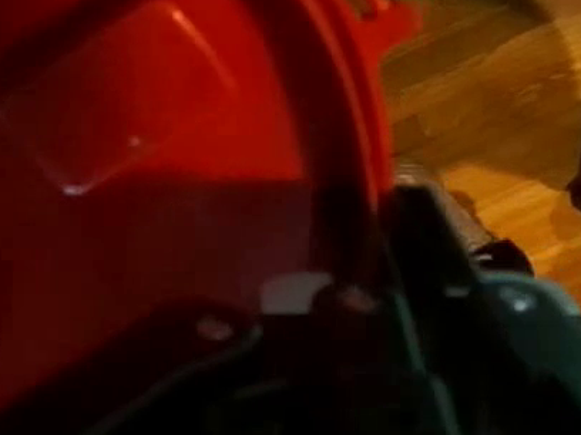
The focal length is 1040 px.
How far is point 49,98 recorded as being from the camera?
16.4 cm

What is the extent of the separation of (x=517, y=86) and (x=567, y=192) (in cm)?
21.9

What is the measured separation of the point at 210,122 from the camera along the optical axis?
16.9 cm

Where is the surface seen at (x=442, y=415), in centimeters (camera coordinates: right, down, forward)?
(1.4, 1.8, 10.1)

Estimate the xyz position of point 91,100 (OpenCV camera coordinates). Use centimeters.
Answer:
(-3.2, -1.9, 16.4)

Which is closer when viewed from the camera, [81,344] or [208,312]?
[208,312]

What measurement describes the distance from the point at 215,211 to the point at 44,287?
34 millimetres

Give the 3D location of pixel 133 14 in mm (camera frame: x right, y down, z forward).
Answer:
(-24, -31, 158)

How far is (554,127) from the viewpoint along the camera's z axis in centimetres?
161.5

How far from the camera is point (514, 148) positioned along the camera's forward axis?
1.621 m

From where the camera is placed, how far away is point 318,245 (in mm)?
168

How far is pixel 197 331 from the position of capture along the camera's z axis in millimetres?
119

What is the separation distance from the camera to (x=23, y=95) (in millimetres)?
164

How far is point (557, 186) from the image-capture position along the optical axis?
1.675 m

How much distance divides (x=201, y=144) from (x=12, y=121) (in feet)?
0.102

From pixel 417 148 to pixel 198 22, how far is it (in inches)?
56.48

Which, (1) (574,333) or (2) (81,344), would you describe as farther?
(2) (81,344)

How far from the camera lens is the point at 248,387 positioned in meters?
0.121

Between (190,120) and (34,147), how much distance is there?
0.026 meters
